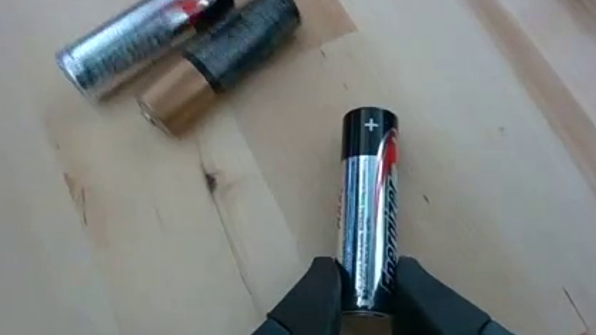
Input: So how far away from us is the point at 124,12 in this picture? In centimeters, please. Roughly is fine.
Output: About 12 cm from the camera.
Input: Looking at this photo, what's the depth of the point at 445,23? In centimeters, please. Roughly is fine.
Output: Depth: 12 cm.
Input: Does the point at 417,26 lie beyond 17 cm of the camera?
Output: No
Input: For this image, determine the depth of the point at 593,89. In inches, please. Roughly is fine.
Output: Roughly 5 in.
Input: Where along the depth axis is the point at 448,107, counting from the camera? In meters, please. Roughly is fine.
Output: About 0.12 m from the camera.
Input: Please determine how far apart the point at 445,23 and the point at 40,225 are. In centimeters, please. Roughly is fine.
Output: Close to 11 cm.
